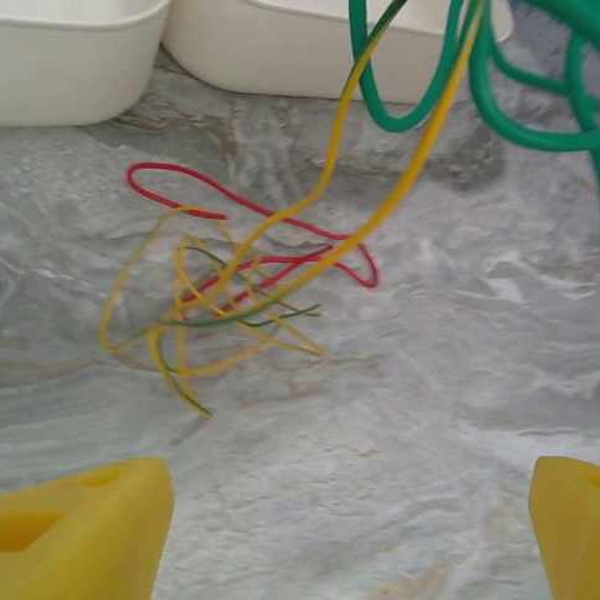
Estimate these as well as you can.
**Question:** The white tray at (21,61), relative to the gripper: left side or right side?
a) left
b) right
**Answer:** a) left

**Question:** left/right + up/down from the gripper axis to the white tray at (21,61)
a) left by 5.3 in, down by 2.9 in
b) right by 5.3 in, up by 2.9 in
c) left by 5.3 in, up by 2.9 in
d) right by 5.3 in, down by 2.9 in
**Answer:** c) left by 5.3 in, up by 2.9 in

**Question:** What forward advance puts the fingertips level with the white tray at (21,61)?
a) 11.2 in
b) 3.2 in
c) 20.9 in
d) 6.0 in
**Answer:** d) 6.0 in

